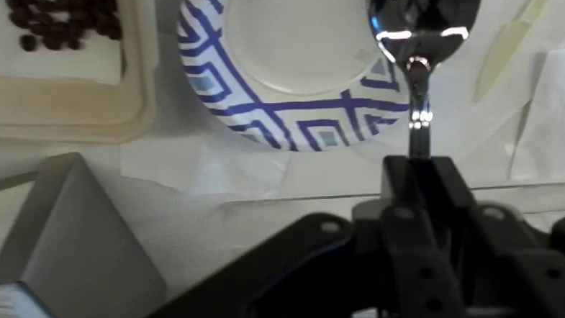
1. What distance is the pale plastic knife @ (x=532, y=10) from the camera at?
32.3 cm
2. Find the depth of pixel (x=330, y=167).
40.4 cm
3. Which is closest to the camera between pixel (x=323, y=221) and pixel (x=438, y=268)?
Pixel (x=438, y=268)
